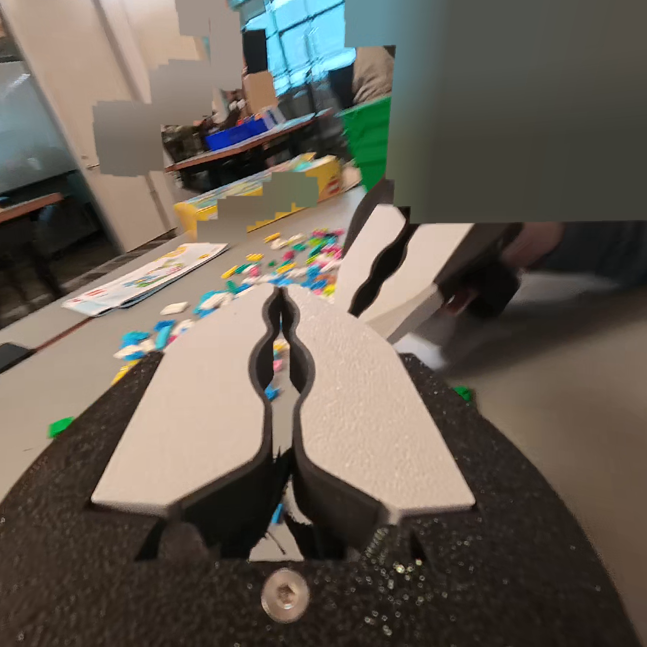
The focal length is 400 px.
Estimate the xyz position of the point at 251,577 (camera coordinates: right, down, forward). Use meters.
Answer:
(-0.010, 0.032, 0.051)

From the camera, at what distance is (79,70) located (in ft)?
11.558

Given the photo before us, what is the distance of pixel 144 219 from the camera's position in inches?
165.37

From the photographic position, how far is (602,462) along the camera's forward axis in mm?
179

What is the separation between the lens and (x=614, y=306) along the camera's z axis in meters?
0.265

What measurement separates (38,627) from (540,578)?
0.064 m

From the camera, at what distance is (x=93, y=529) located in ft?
0.187

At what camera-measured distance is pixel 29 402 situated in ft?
1.088

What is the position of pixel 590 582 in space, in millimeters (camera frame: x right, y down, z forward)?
(35, 35, 60)

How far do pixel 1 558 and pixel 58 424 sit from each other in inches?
11.05

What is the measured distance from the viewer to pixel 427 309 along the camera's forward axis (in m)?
0.202

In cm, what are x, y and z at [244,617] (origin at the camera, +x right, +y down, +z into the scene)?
(-1.0, 3.5, 4.7)

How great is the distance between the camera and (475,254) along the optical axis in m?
0.193

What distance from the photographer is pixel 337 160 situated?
27.01 inches
